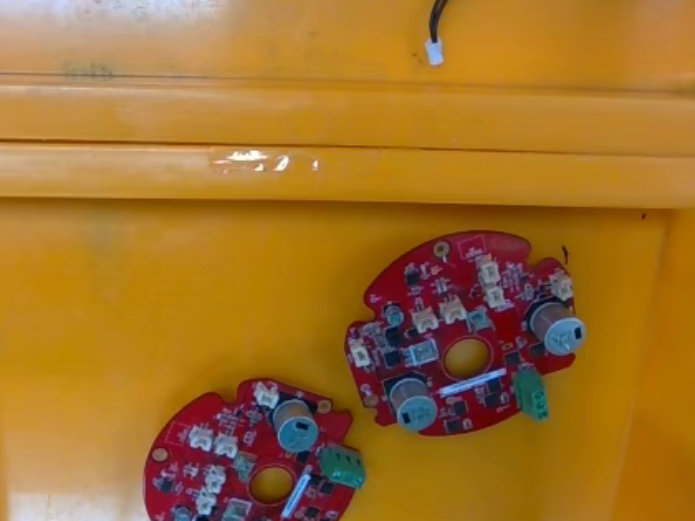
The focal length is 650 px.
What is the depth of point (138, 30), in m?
0.233
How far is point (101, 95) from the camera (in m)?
0.178
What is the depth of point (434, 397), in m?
0.270
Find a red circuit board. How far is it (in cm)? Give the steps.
Position in the image: (429, 300)
Endpoints: (346, 335), (529, 331)
Size in the image = √((529 − 346)² + (335 − 331)²) = 183 px
Real size ≈ 7.4 cm
Depth = focal length × real size ÷ size in the image = 650 × 7.4 ÷ 183 = 26.3 cm
